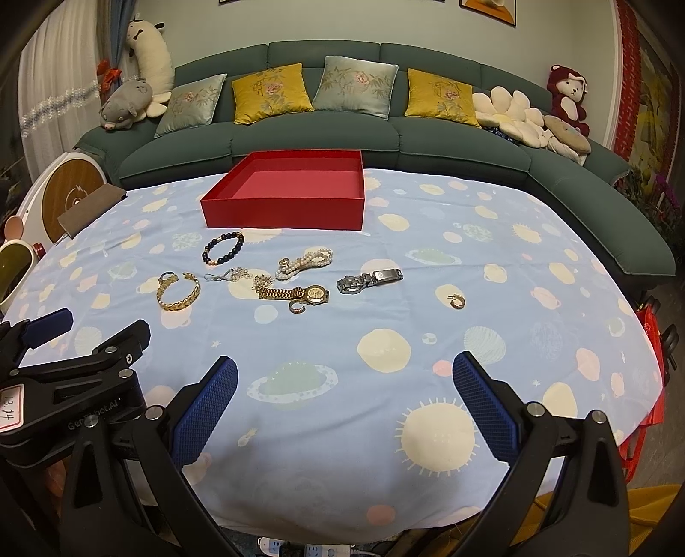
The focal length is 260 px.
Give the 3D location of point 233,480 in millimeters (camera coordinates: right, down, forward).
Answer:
(-78, 145, 135)

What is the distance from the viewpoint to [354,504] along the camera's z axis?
0.423 feet

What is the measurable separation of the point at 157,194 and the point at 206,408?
62.0 cm

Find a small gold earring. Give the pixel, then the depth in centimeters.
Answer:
(456, 302), 26.9 centimeters

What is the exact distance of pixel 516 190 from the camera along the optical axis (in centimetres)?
53.5

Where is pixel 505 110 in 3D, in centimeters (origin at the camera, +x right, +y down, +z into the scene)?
(100.5, -103.6, 115.0)

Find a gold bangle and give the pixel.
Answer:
(179, 290)

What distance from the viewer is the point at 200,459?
14.3 cm

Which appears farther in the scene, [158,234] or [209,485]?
[158,234]

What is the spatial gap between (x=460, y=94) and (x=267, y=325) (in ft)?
5.209

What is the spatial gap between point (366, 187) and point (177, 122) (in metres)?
1.380

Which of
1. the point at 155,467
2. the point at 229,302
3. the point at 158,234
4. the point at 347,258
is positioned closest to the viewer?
the point at 155,467

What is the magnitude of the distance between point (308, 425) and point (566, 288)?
1.253ft

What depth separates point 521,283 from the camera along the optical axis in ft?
0.958

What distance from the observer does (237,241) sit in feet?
1.140

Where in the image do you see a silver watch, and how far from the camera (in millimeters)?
(369,279), 287 millimeters

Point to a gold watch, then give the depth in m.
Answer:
(296, 294), 0.270 m

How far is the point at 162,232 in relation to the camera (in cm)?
36.7

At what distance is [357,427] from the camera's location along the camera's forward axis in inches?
6.86

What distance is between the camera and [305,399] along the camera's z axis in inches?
7.51

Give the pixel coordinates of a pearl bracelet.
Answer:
[305,262]

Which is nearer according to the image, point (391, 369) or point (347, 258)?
point (391, 369)

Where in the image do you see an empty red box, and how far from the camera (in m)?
[282,211], 0.346 m
